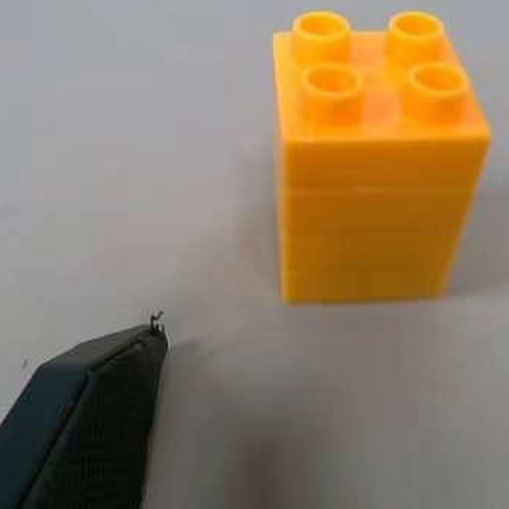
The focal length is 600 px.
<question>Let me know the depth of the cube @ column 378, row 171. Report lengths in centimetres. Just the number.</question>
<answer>8.8</answer>
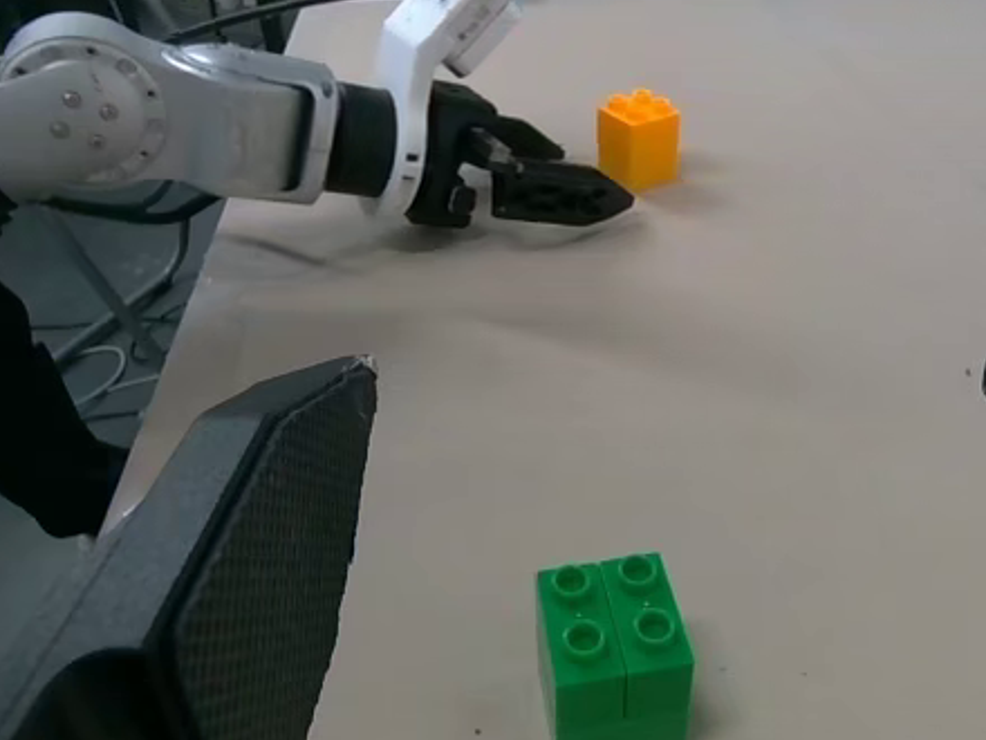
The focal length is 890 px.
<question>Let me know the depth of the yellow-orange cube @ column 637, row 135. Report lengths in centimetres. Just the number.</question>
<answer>44.1</answer>
